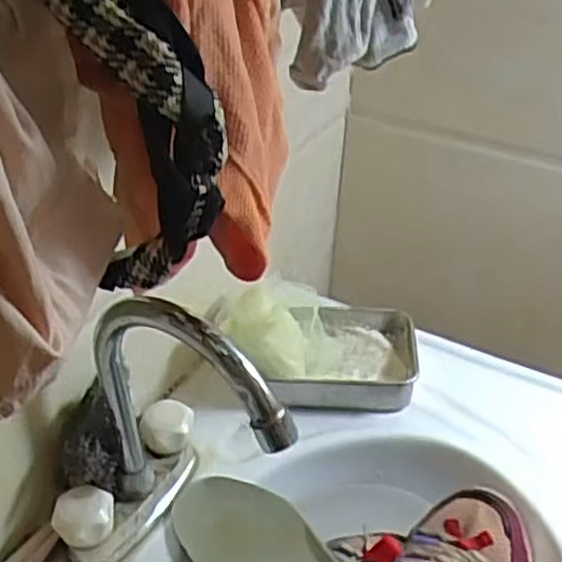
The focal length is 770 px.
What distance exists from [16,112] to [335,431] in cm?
45.9

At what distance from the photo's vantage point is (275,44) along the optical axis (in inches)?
16.18

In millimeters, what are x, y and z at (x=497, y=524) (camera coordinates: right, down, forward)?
(155, 175, 559)

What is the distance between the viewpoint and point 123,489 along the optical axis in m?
0.564

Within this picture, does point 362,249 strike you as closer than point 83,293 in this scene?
No

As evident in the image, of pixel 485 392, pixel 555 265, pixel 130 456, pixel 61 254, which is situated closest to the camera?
pixel 61 254

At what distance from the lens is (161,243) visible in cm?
31.9

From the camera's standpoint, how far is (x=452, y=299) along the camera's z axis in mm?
883

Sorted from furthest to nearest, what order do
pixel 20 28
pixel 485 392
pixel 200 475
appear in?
pixel 485 392, pixel 200 475, pixel 20 28

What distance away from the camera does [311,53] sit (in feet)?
1.456

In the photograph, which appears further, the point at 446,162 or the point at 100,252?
the point at 446,162

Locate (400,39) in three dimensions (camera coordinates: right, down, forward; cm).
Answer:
(7.6, -15.5, 50.8)

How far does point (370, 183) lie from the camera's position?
2.801 feet

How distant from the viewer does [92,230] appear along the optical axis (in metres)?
0.307

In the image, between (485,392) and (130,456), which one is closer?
(130,456)

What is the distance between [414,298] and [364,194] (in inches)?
5.34

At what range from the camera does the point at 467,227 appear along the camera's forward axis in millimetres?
844

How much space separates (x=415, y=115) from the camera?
0.799 m

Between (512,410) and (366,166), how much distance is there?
30.2 centimetres

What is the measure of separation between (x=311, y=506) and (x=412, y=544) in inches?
4.95

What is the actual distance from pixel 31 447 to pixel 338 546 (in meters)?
0.250

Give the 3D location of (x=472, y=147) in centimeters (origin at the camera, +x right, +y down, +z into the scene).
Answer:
(19.4, -13.5, 80.3)

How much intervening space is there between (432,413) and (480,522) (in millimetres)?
127
